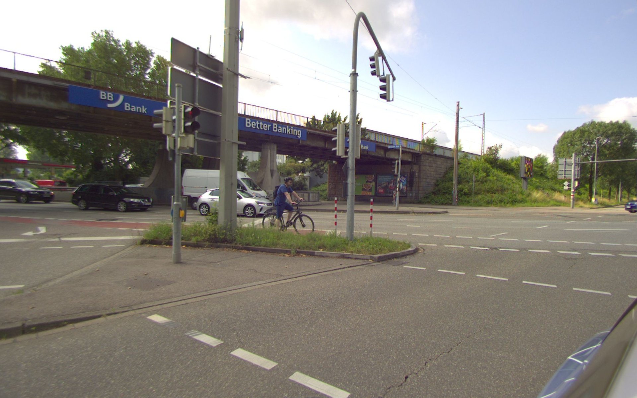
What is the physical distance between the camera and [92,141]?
50910 millimetres

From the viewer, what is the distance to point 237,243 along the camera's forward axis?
799 centimetres

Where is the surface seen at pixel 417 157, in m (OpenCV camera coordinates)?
(12.98, -4.53, 41.26)

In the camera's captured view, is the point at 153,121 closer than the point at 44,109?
Yes

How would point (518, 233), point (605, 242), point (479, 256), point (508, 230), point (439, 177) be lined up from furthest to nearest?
point (439, 177)
point (508, 230)
point (518, 233)
point (605, 242)
point (479, 256)

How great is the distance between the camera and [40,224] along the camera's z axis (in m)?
13.2

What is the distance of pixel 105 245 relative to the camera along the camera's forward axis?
877 centimetres

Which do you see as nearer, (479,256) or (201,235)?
(479,256)

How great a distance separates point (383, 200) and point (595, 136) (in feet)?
118

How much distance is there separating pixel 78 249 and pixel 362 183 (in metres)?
35.6

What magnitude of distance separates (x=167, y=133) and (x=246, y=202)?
9.78m

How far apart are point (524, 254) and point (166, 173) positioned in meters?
27.4

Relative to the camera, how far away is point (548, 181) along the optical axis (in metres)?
63.3

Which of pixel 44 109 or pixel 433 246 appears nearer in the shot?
pixel 433 246

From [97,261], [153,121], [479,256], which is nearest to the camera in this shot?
[153,121]

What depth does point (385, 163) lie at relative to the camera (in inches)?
1668

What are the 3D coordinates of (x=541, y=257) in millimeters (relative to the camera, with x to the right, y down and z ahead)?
(5305, 1407, 7688)

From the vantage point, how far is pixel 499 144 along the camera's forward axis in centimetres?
5289

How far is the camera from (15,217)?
1541cm

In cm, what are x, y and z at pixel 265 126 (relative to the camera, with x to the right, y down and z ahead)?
(-370, -506, 2514)

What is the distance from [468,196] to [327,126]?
3697 centimetres

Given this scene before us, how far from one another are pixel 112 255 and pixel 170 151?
263cm

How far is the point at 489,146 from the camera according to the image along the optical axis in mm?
53779
